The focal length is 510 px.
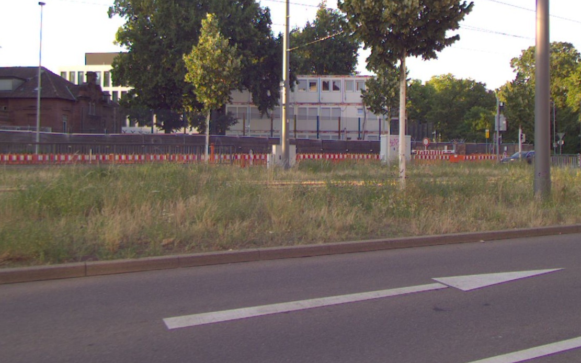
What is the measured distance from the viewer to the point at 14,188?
29.5 ft

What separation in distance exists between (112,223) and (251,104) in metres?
47.4

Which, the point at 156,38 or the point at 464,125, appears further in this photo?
the point at 464,125

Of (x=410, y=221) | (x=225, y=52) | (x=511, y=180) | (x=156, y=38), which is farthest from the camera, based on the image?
(x=156, y=38)

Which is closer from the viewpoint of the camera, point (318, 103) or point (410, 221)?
point (410, 221)

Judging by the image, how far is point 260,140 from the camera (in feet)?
134

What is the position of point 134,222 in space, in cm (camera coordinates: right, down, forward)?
(-231, 58, 761)

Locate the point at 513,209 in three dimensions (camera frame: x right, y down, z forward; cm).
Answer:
(427, 50, 1004)

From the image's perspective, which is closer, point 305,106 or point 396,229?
point 396,229

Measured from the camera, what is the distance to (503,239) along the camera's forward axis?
7.91 meters

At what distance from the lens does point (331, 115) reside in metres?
53.6

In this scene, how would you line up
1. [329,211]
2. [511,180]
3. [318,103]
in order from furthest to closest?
[318,103]
[511,180]
[329,211]

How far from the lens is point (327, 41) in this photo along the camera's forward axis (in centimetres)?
6340

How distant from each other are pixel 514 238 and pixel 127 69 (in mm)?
57222

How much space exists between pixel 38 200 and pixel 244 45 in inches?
1323

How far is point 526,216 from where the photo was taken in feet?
30.0

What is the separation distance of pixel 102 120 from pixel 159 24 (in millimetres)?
28420

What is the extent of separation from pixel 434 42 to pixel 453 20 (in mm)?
824

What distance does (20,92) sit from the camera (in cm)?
5616

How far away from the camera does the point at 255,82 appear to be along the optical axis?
142 feet

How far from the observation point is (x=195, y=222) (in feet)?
24.6

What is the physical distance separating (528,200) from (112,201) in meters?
7.90

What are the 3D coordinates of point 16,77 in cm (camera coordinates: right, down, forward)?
(-3155, -1148, 5789)
